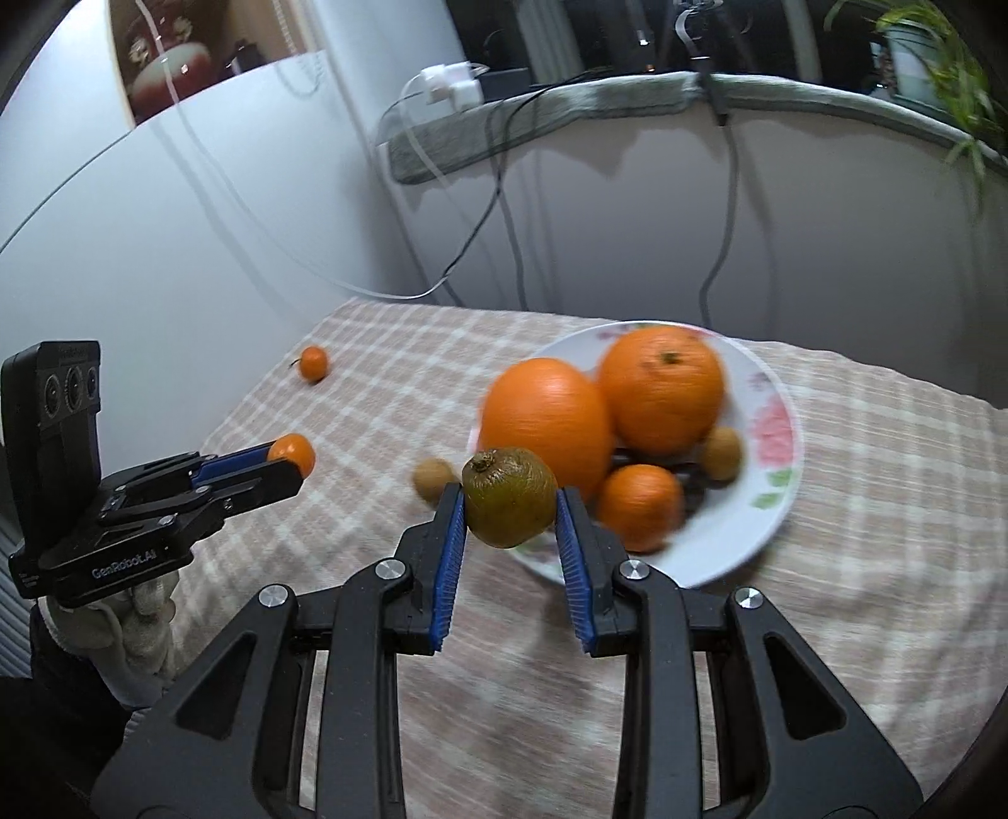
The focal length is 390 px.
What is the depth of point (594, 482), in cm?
16.5
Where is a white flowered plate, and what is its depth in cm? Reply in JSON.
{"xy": [736, 521], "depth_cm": 14.8}
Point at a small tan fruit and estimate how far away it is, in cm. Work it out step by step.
Pixel: (432, 473)
Endpoints: (418, 494), (448, 463)
Size in the image = √((448 − 418)² + (494 − 463)²) = 43 px
True size ≈ 2.6 cm
Depth = focal length × true size / size in the image = 390 × 2.6 / 43 = 23.6 cm
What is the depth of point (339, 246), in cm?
50.4
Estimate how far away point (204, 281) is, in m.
0.352
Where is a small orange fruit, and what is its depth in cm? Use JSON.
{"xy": [638, 499], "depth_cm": 14.9}
